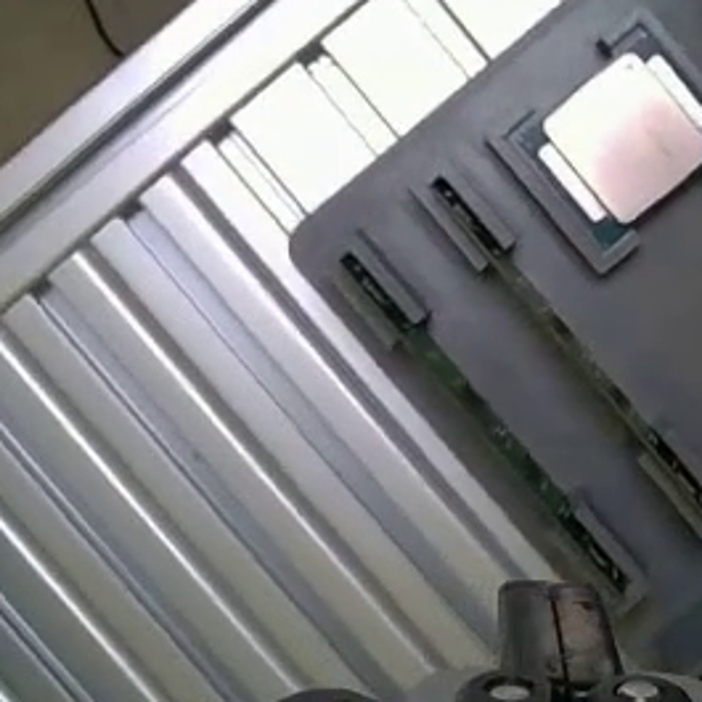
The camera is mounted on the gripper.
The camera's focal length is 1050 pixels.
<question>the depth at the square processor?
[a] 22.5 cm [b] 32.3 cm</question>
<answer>b</answer>
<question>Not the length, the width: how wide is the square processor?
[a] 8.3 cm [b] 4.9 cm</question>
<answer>b</answer>
